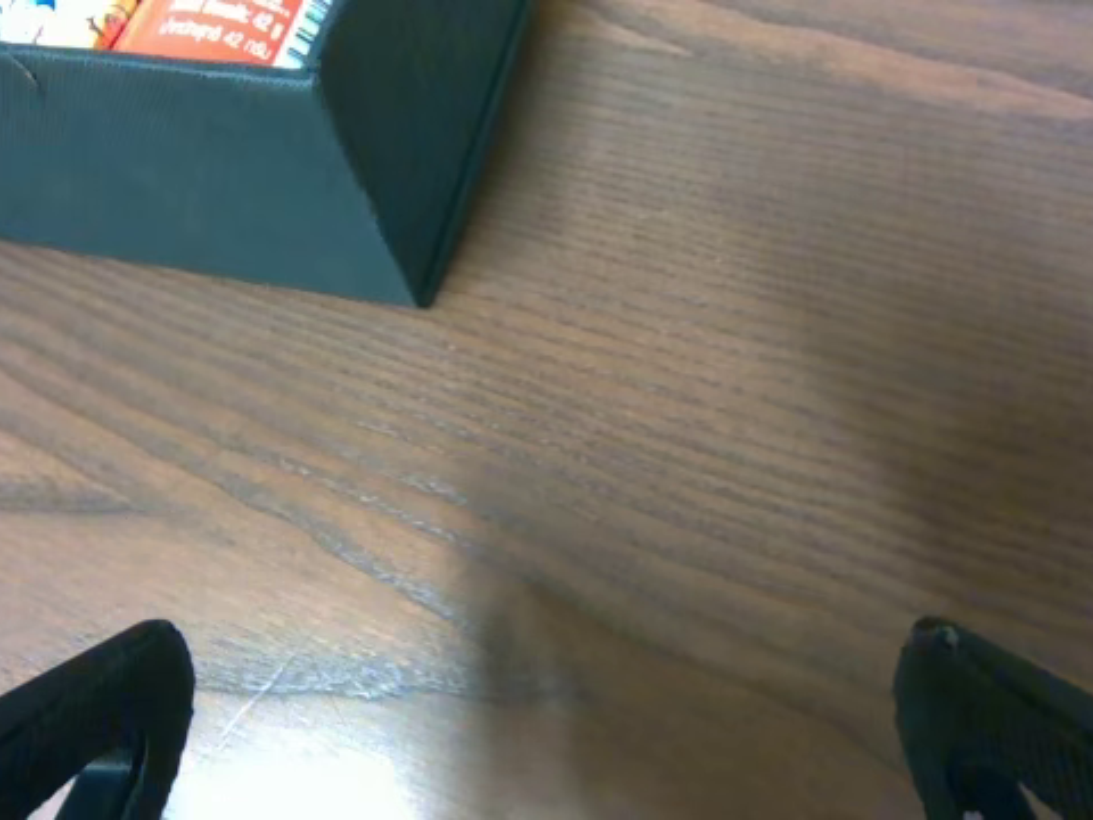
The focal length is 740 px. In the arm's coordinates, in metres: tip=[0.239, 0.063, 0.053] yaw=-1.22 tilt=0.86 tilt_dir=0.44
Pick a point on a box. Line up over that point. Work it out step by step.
Box: pixel (258, 174)
Where the gripper would land: (564, 704)
Gap right in the picture ≈ -0.059 m
Gap up in the picture ≈ 0.099 m
Picture right, in the arm's axes = (cos(yaw), sin(yaw)) = (cos(-1.22), sin(-1.22)) = (0.344, -0.939)
Picture up, in the arm's axes = (-sin(yaw), cos(yaw)) = (0.939, 0.344)
Move = gap right × picture right + gap up × picture up = -0.059 × (0.344, -0.939) + 0.099 × (0.939, 0.344) = (0.073, 0.089) m
New position = tip + move = (0.239, 0.063) + (0.073, 0.089) = (0.312, 0.152) m
Length of the move = √(0.073² + 0.089²) = 0.115 m
Lined up to begin with (within 0.02 m)? 0.115 ≥ 0.02, so no
